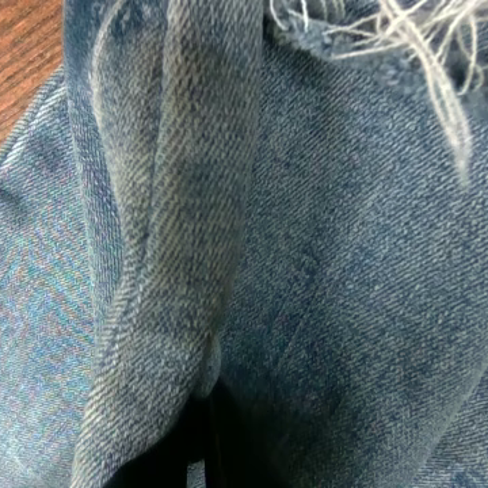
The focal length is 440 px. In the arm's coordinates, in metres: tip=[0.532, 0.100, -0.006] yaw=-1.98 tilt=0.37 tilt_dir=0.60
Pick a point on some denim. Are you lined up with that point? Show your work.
Denim: pixel (224, 228)
Where the gripper would land: (206, 387)
Error right in the picture ≈ 0.004 m
Error up in the picture ≈ 0.038 m
Picture right, in the arm's axes = (cos(yaw), sin(yaw)) = (cos(-1.98), sin(-1.98)) = (-0.398, -0.917)
Picture up, in the arm's axes = (-sin(yaw), cos(yaw)) = (0.917, -0.398)
Move = error right · picture right + error up · picture up = 0.004 · (-0.398, -0.917) + 0.038 · (0.917, -0.398) = (0.033, -0.019) m
Goal = tip + move = (0.532, 0.100) + (0.033, -0.019) = (0.565, 0.081) m
Distance to move = √(0.033² + (-0.019)²) = 0.038 m
Lined up (within 0.02 m)? 0.038 ≥ 0.02, so no
